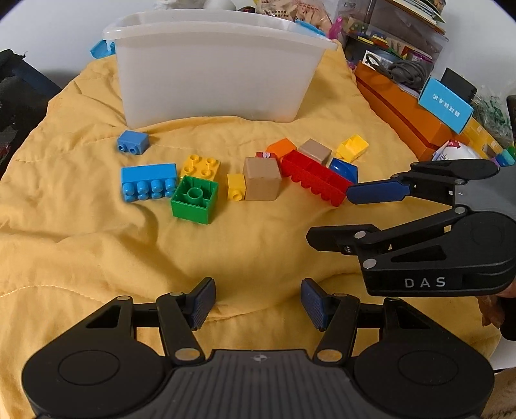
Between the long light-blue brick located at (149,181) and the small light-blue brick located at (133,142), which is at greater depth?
That would be the small light-blue brick.

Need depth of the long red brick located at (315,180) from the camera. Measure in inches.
The camera is 8.3 in from the long red brick located at (315,180).

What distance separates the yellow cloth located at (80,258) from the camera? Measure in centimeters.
Roughly 13.3 cm from the viewpoint.

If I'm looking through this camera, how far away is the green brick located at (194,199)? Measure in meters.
Somewhere near 0.170 m.

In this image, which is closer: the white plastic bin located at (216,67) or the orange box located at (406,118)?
The white plastic bin is closer.

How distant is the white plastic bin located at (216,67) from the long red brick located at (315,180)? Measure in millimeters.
Around 156 mm, point to point.

